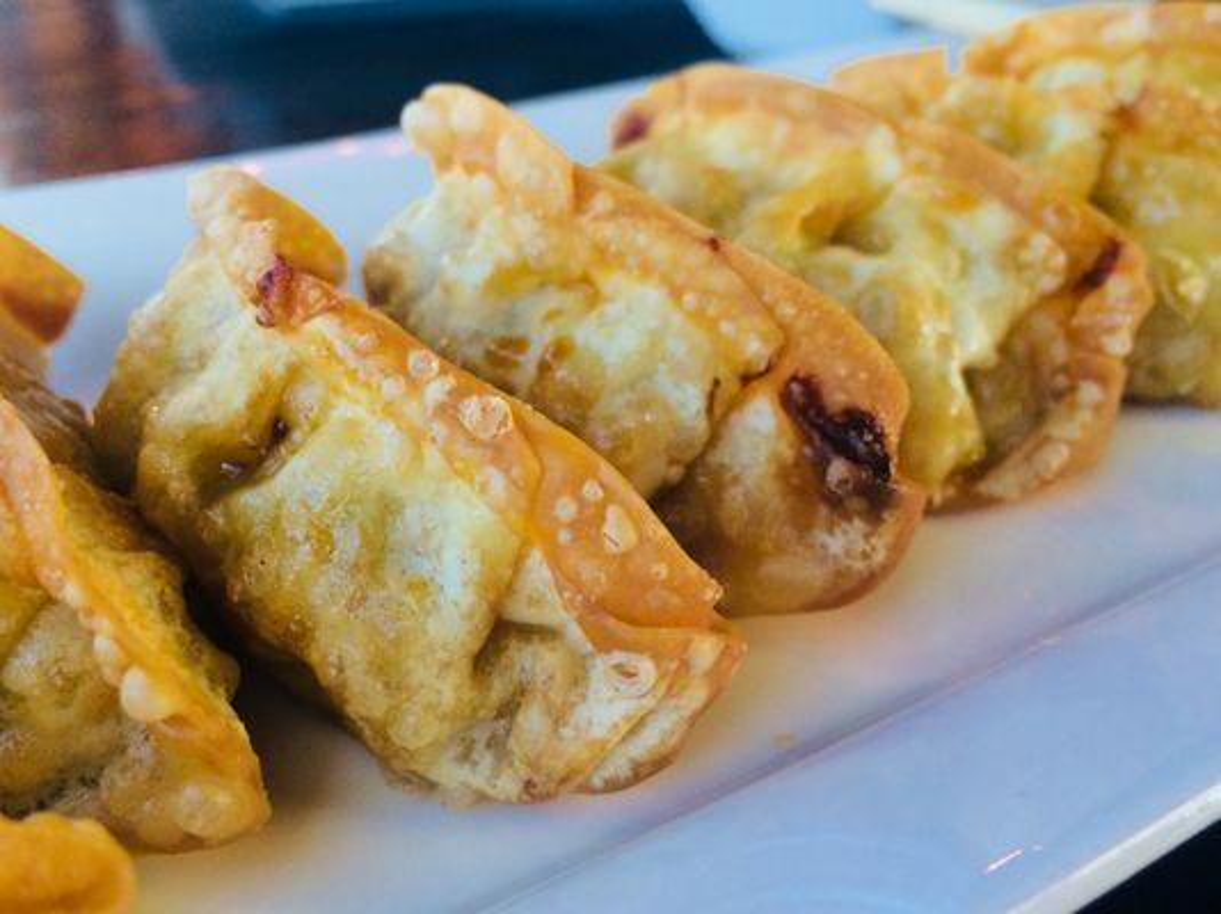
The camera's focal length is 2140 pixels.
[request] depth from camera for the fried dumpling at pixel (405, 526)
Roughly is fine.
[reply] 206 mm or so.
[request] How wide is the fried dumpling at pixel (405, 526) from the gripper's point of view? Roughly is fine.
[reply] I'd put it at 34 mm.
